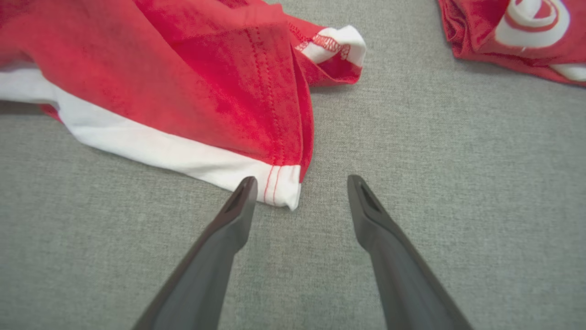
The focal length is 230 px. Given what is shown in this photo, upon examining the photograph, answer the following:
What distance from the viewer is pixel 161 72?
106 millimetres

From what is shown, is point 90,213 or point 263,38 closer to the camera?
point 263,38

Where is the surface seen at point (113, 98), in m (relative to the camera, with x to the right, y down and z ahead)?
(-0.097, -0.037, 0.120)

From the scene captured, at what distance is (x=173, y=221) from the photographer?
123 millimetres

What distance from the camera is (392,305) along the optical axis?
0.062 metres

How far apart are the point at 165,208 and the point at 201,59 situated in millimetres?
81

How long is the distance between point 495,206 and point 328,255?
0.323 feet

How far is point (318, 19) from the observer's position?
176 mm

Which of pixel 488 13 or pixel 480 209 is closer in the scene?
pixel 480 209

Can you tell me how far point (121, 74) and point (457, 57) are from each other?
0.702ft

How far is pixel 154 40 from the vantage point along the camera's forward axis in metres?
0.099

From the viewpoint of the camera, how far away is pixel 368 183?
0.127 meters

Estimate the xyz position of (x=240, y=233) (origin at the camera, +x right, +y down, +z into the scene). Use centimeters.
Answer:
(-1.9, 2.5, 8.2)

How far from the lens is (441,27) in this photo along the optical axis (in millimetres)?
174

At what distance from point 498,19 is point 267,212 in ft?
0.636

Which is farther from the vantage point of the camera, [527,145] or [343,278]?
[527,145]

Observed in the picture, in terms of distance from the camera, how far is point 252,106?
0.111 m
